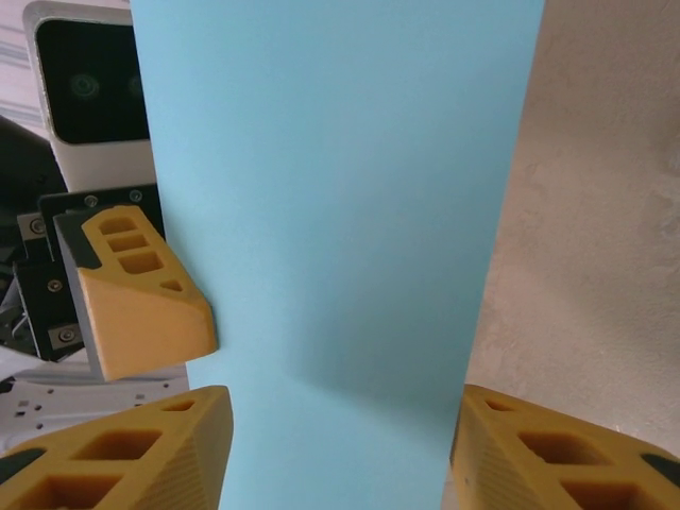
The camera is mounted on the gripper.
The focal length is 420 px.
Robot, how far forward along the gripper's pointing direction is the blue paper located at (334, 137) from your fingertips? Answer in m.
0.010 meters

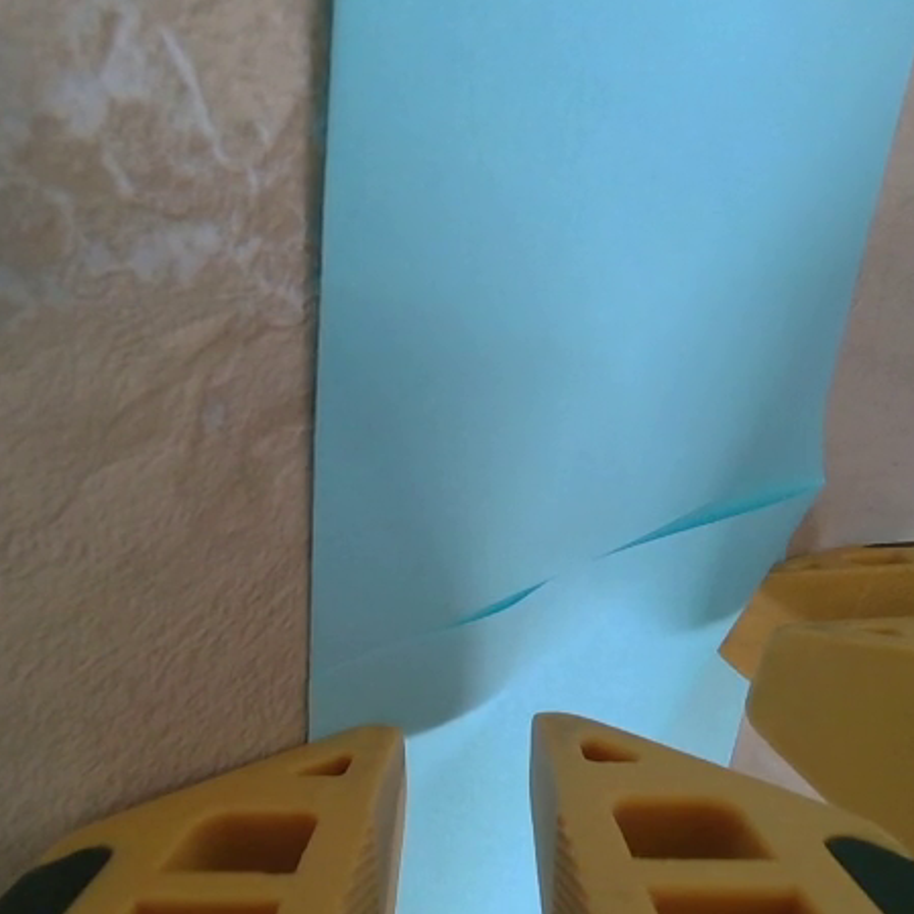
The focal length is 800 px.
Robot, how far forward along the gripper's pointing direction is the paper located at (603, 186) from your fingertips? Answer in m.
0.019 meters

